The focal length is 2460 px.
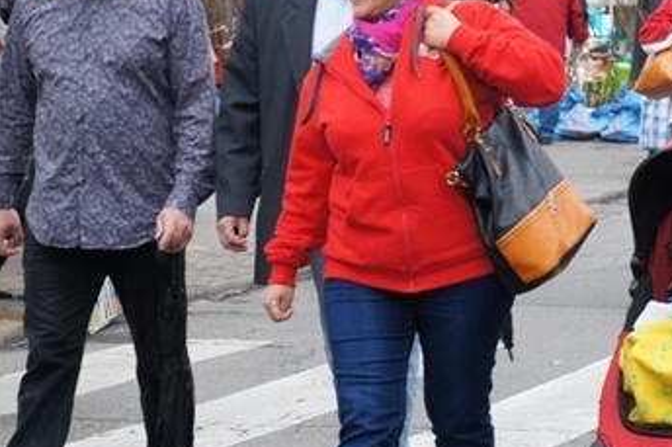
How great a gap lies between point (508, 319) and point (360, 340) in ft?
1.70

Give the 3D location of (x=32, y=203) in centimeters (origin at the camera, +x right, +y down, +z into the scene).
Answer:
(-83, -5, 670)

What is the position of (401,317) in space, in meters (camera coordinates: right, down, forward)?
(0.16, 0.23, 5.91)

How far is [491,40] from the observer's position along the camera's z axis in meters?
5.76

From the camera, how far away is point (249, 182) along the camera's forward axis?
21.6 ft

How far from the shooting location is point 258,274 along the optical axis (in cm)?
647

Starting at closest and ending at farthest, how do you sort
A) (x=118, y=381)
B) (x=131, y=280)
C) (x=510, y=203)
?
(x=510, y=203), (x=131, y=280), (x=118, y=381)

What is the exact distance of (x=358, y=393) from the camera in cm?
585

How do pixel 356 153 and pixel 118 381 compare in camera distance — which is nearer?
pixel 356 153

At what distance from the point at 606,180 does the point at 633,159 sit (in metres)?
1.87

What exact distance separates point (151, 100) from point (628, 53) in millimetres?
19849

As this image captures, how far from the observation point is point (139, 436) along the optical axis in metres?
8.76

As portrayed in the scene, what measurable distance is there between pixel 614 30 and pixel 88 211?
20859 mm

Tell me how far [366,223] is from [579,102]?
1704 centimetres

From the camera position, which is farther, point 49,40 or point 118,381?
point 118,381

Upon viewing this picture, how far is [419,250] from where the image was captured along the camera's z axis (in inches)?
229

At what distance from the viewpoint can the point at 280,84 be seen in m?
6.60

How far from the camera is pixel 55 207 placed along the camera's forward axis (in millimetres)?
6603

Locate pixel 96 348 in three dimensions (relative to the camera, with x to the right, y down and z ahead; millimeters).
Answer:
(-1068, 558, 11011)

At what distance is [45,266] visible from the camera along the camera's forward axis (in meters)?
6.68

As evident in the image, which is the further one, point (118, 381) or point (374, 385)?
point (118, 381)

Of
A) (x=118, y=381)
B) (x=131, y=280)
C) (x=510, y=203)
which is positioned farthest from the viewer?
(x=118, y=381)

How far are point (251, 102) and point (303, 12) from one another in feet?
0.94
